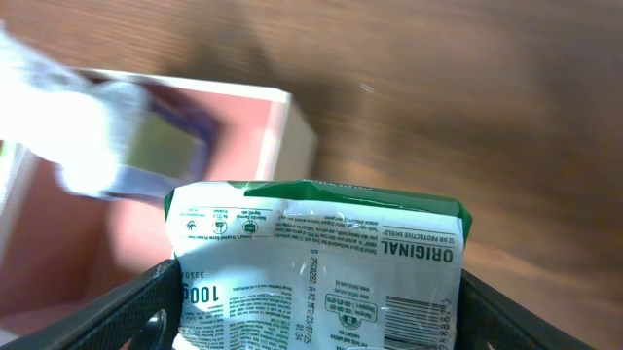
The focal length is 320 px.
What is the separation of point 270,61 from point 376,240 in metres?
0.253

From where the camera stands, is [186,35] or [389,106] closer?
[389,106]

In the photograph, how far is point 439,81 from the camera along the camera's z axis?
260 mm

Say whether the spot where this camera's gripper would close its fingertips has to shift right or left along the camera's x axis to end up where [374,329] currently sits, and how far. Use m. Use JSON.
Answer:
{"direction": "right", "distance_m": 0.018}

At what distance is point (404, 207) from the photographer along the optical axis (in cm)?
8.4

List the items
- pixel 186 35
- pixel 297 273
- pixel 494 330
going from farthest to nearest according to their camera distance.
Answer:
pixel 186 35, pixel 297 273, pixel 494 330

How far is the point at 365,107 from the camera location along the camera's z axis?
0.885ft

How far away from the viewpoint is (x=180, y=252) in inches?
3.62

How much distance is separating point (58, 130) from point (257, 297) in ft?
0.523

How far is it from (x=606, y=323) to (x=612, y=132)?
0.433ft

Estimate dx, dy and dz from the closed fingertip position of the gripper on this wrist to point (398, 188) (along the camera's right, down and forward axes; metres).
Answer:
(0.072, -0.023, 0.158)

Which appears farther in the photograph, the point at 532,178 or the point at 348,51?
the point at 348,51

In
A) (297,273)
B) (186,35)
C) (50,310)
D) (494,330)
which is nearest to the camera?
(494,330)

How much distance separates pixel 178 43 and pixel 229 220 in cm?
30.0

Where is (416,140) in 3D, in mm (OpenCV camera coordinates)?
(87, -27, 256)

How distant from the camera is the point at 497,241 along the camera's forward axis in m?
0.229

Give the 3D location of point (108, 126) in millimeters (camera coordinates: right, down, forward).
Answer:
(-119, -28, 186)

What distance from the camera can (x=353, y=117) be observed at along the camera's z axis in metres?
0.271

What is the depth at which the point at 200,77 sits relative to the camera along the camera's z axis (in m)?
0.312

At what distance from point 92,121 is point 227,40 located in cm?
17.3

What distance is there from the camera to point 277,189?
8.9 centimetres

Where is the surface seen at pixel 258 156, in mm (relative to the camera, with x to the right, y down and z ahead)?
(-44, -16, 280)

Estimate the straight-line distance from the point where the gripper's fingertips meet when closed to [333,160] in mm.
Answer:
180

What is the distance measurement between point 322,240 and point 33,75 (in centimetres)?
20.9

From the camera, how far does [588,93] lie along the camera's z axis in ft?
0.770

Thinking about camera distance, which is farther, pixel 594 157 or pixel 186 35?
pixel 186 35

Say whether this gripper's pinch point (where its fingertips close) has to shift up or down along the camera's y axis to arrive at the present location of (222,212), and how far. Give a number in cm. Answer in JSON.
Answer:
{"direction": "up", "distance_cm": 2.4}
